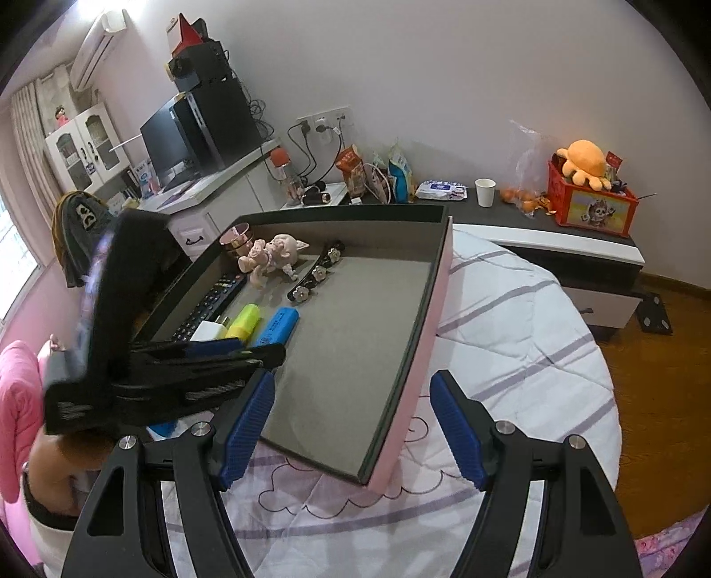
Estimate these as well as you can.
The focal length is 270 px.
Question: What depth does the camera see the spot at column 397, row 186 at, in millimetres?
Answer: 913 millimetres or so.

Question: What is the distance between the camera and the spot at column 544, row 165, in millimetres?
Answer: Its depth is about 724 millimetres.

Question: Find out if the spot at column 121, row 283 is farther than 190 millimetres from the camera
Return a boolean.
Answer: False

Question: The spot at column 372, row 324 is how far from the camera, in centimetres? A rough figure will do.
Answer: Somewhere near 23 centimetres.

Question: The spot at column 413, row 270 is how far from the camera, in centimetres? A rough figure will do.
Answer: Close to 26 centimetres.

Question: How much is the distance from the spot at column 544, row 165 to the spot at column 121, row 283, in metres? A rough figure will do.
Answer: approx 1.15 metres

